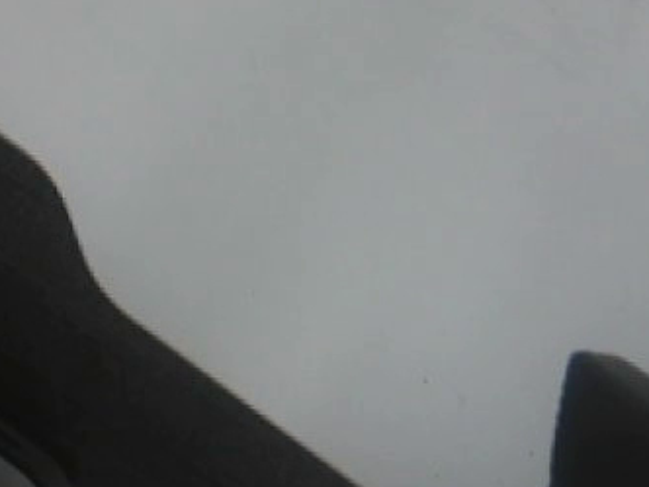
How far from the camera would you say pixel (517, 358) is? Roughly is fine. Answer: about 13 in
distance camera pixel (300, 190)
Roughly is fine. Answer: about 13 in
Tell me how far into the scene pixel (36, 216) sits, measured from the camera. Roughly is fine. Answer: about 42 in
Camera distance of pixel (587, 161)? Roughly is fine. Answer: about 13 in
